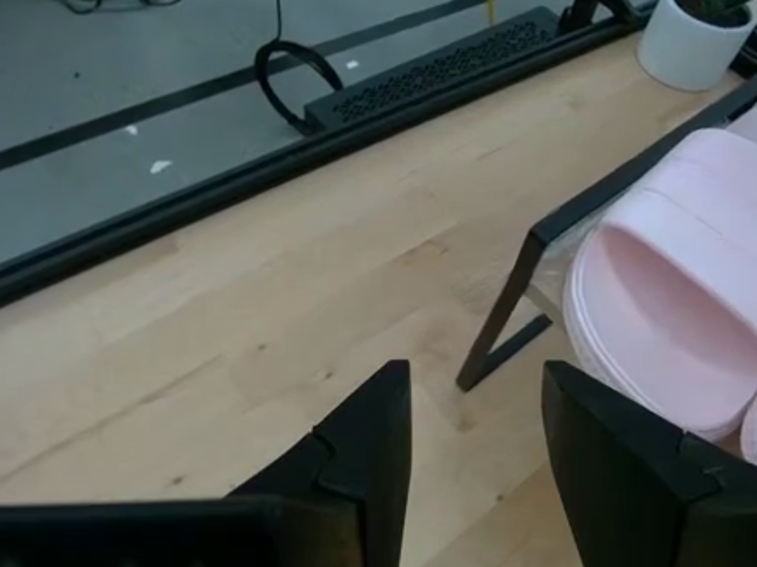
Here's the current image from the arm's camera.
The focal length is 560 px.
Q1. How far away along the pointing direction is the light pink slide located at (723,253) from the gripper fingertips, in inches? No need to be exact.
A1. 5

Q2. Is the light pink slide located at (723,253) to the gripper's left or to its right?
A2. right

